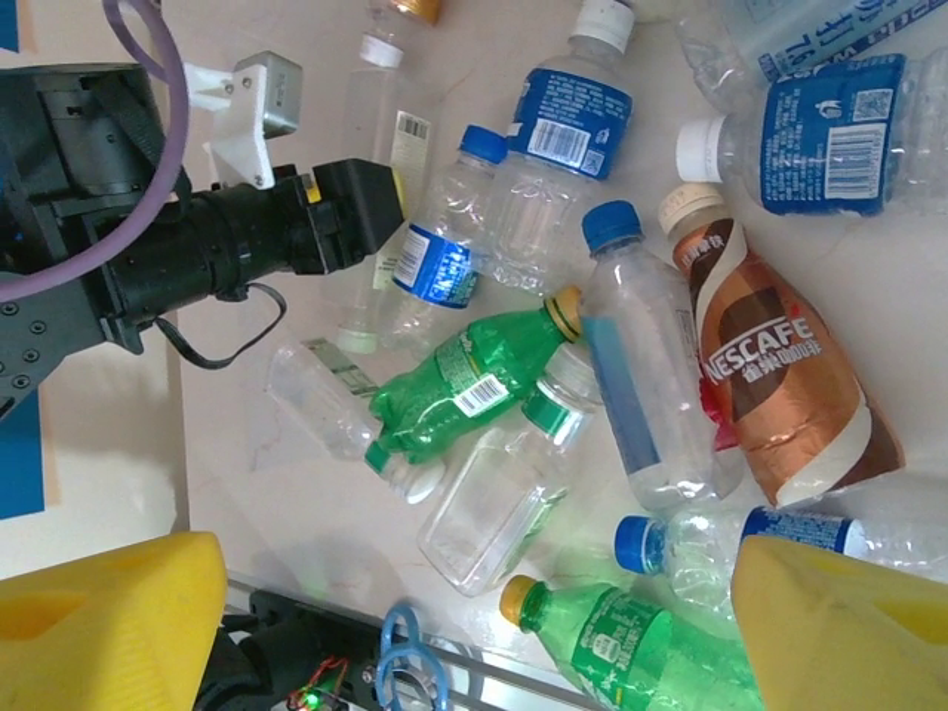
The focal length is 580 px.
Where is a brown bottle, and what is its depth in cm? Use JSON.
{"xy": [815, 436], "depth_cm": 23.6}
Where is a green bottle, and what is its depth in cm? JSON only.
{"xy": [482, 371], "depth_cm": 34.9}
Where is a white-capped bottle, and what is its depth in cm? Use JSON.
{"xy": [573, 111], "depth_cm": 30.4}
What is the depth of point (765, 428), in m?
0.249
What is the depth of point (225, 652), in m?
0.460
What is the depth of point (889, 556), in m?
0.260
